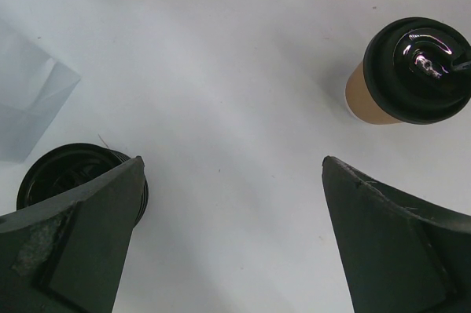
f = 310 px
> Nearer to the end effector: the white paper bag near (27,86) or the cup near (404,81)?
the cup
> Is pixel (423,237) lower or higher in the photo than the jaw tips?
lower
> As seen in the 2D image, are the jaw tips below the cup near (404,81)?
yes
